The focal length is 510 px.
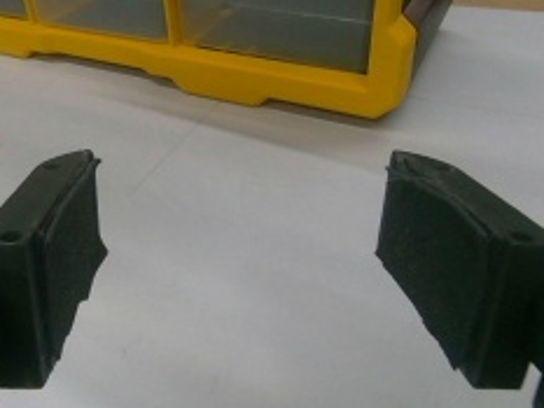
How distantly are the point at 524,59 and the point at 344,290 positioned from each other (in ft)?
0.716

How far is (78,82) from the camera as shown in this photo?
317 mm

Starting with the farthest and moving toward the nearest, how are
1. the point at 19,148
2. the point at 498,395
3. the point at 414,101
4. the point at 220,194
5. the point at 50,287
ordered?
the point at 414,101
the point at 19,148
the point at 220,194
the point at 498,395
the point at 50,287

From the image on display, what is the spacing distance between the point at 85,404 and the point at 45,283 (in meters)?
0.103

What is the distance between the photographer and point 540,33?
352mm

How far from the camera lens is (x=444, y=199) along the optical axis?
9.1cm

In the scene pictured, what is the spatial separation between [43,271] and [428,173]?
0.231ft

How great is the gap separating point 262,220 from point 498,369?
0.143 meters

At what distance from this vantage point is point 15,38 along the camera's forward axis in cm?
33.7

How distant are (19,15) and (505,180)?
12.84 inches

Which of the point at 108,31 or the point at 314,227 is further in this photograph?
the point at 108,31

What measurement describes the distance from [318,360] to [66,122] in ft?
0.657

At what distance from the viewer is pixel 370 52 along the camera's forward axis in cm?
24.3

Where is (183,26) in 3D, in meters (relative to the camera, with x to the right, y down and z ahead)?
(-0.052, -0.104, 0.287)

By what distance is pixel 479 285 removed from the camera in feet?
0.272

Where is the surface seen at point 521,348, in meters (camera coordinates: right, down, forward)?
(0.038, 0.022, 0.085)

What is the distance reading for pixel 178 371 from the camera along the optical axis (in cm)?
16.7

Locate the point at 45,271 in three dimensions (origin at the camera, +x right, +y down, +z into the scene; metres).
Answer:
(-0.034, 0.010, 0.072)

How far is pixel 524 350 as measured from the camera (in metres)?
0.084

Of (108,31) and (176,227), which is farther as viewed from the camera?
(108,31)

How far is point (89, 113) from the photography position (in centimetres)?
28.9

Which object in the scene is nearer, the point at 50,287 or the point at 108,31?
the point at 50,287

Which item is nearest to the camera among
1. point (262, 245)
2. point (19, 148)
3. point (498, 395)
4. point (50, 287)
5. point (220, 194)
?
point (50, 287)
